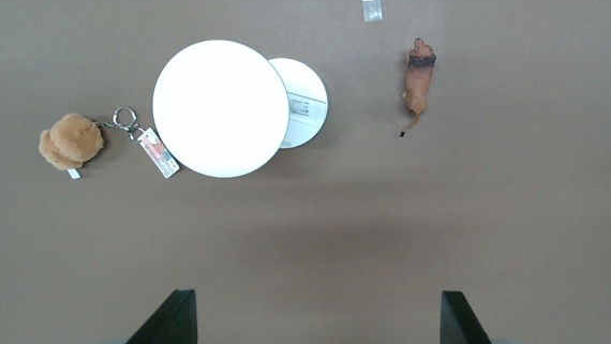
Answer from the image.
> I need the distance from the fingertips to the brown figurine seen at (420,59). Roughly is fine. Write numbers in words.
Three hundred eighty-seven millimetres
